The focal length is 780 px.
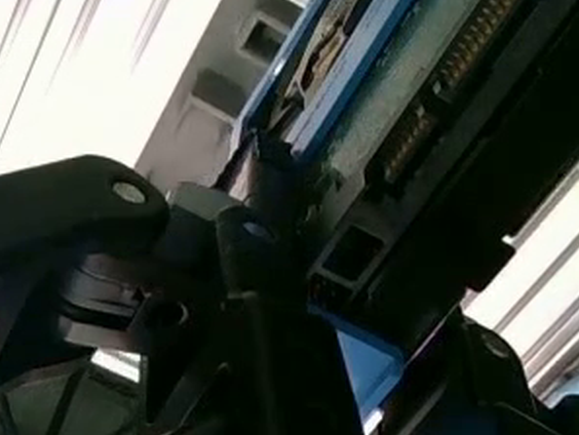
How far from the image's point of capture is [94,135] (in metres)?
0.57

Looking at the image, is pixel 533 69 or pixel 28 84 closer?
pixel 533 69

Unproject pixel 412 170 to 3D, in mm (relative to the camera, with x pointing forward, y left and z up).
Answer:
(116, -18, 7)

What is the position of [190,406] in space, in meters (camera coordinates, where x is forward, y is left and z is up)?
(0.094, 0.012, -0.023)

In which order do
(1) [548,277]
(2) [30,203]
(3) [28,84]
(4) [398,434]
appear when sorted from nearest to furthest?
(2) [30,203] < (4) [398,434] < (3) [28,84] < (1) [548,277]

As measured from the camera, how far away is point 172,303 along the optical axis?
11.2 cm

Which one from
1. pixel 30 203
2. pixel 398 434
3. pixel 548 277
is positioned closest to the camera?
pixel 30 203

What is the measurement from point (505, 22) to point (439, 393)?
2.16 inches

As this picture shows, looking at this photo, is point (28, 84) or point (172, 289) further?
point (28, 84)

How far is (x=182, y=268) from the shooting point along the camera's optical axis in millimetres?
113

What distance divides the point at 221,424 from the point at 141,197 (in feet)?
0.13

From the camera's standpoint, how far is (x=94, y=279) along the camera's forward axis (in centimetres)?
10.6

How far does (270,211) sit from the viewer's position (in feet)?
0.43

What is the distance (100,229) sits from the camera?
0.331ft

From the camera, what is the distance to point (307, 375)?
0.09 metres

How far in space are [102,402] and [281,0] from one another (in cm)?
140.6

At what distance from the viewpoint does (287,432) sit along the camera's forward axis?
0.08m

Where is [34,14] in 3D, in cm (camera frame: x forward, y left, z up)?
(53.2, 17.3, 13.7)

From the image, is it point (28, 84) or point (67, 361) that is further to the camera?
point (28, 84)

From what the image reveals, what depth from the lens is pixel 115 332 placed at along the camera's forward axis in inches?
4.29

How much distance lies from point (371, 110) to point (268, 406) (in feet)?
0.21
